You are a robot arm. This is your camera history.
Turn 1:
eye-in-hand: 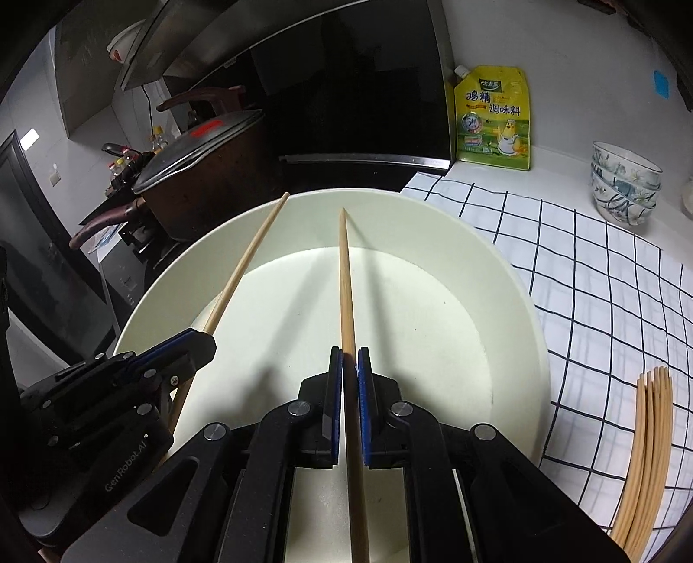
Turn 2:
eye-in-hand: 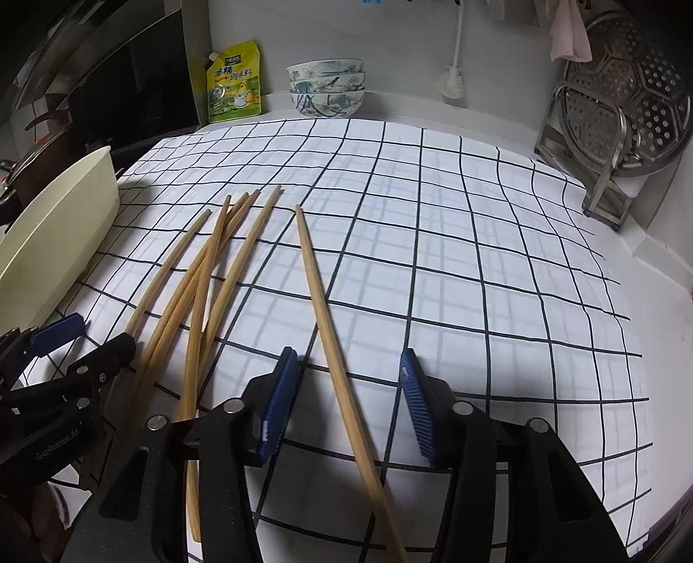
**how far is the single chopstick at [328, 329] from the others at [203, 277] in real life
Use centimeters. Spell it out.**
Eight centimetres.

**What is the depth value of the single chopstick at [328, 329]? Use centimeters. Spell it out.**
Thirteen centimetres.

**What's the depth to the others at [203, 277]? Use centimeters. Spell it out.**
Fifteen centimetres.

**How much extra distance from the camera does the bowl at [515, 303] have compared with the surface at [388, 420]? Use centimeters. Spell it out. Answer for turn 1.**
Four centimetres.

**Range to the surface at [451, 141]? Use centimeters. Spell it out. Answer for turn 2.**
Twenty-six centimetres.

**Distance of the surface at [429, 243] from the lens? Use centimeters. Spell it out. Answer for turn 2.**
Eighteen centimetres.

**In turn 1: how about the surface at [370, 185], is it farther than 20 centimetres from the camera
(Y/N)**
Y.

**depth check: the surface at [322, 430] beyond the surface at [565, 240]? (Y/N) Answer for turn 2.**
N.

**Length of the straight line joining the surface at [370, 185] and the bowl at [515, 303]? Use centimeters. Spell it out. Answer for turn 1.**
Thirty-one centimetres.

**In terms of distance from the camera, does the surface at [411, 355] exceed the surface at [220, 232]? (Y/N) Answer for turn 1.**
N.

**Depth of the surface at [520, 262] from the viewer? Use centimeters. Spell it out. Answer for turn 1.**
Twenty-two centimetres.

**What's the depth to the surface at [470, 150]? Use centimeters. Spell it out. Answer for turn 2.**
Twenty-five centimetres.

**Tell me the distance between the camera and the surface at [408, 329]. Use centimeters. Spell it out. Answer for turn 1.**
Eighteen centimetres.

